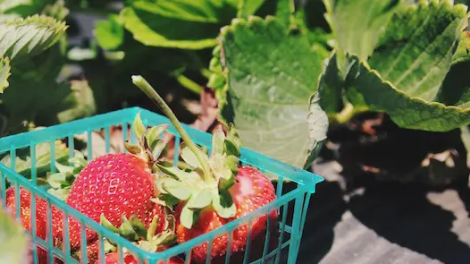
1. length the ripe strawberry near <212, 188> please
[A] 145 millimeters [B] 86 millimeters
B
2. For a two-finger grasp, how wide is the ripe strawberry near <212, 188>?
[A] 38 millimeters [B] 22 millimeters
A
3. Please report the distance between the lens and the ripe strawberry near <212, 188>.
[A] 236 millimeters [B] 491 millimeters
B
